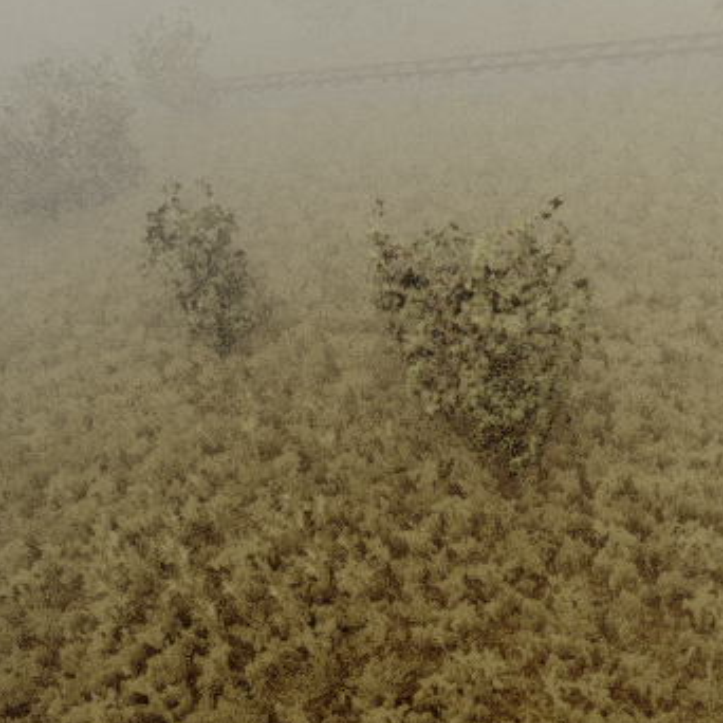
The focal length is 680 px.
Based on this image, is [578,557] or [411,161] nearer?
[578,557]

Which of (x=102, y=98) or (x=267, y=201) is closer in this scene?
(x=267, y=201)

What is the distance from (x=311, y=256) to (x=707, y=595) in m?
12.5

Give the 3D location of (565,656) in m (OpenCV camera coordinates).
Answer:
(2.43, 3.51, 7.72)

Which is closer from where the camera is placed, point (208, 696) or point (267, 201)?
point (208, 696)

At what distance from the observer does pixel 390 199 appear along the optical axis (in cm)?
1915

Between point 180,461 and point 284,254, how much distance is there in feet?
25.8

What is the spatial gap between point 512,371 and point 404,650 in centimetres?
400

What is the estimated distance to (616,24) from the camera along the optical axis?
90.4 feet

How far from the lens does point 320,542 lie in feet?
30.8

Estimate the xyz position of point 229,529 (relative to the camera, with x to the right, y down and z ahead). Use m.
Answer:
(-2.00, 2.60, 10.37)

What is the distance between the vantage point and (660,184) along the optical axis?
15.7 metres

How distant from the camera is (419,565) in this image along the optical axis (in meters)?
9.15

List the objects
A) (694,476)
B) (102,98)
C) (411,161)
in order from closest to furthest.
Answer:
(694,476) < (411,161) < (102,98)

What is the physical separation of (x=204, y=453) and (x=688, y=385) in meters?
8.41

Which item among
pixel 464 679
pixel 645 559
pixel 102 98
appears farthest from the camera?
pixel 102 98

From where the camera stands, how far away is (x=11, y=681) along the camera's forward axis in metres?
8.86

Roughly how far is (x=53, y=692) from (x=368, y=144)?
60.7ft

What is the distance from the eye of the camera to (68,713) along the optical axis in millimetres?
8735

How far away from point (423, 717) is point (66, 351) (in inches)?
498

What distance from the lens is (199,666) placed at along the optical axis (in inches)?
345
